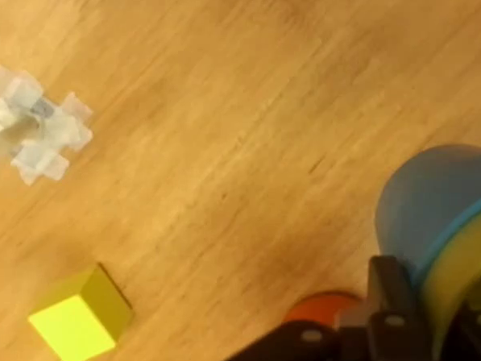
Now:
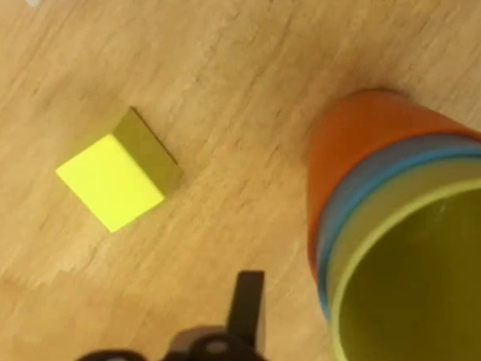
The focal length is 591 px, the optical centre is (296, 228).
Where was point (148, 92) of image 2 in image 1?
[114, 253]
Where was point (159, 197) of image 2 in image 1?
[109, 340]
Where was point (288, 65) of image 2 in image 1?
[232, 244]
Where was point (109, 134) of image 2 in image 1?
[76, 296]
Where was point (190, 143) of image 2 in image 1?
[144, 293]
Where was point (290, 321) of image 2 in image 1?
out of view
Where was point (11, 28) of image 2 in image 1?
[7, 197]
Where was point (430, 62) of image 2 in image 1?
[348, 252]
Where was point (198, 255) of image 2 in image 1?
out of view
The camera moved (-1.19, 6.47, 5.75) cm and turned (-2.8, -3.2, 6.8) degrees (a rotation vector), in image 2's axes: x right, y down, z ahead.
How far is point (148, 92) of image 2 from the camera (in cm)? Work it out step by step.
Match in image 1: (114, 253)
Lens distortion: small
Without the rotation = (114, 253) rotated by (2.8, 3.2, -6.8) degrees = (152, 243)
Disparity in y = 243 - 92 = 151 px
Pixels from centre = 243 - 228 = 15 px
Depth = (focal length * move down - pixels from centre * move ahead) / disparity = (591 * 6.47 - 15 * 5.75) / 151 = (3823.77 - 86.25) / 151 = 3737.52 / 151 = 24.8 cm
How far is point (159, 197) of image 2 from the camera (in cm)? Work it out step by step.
Match in image 1: (109, 340)
Lens distortion: small
Without the rotation = (109, 340) rotated by (2.8, 3.2, -6.8) degrees = (159, 328)
Disparity in y = 328 - 197 = 131 px
Pixels from centre = 328 - 228 = 100 px
Depth = (focal length * move down - pixels from centre * move ahead) / disparity = (591 * 6.47 - 100 * 5.75) / 131 = (3823.77 - 575) / 131 = 3248.77 / 131 = 24.8 cm
